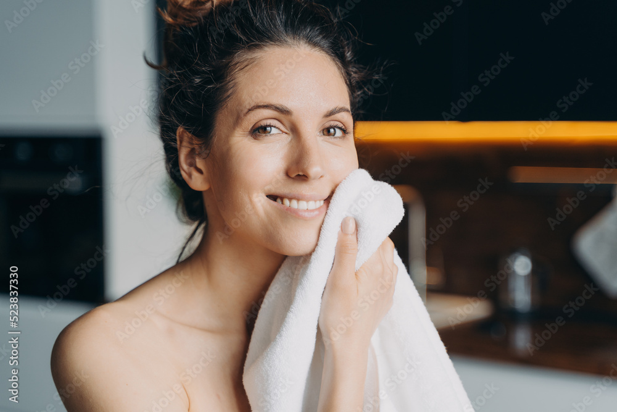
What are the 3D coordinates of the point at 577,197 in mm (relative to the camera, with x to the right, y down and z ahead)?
(1134, -34, 2230)

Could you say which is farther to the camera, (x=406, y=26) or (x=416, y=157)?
(x=416, y=157)

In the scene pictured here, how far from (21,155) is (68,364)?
80.6 inches

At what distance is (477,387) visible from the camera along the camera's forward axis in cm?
178

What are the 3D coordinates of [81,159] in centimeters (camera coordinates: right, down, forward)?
(-105, -21, 245)

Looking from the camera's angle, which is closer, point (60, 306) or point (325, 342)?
point (325, 342)

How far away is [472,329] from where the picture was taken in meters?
2.02

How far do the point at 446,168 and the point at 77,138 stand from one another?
1715mm

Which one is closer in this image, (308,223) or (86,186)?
(308,223)

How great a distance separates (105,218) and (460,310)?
166cm

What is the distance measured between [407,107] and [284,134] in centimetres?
113

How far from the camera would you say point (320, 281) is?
0.88 meters

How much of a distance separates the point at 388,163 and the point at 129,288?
1.36 m

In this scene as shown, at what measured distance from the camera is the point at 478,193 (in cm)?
242

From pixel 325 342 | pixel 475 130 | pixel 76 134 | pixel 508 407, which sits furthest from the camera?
pixel 76 134

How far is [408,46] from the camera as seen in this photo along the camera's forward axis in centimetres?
188

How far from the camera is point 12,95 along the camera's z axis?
2549mm

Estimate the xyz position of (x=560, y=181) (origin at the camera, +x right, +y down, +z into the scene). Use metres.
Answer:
(1.07, -0.10, 2.25)

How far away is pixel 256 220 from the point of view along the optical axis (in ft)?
2.95

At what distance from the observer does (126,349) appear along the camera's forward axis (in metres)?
0.89

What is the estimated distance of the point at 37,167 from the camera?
2.58 metres

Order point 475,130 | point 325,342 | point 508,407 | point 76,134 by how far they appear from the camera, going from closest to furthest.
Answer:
point 325,342 → point 508,407 → point 475,130 → point 76,134

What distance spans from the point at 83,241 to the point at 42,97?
2.31 ft
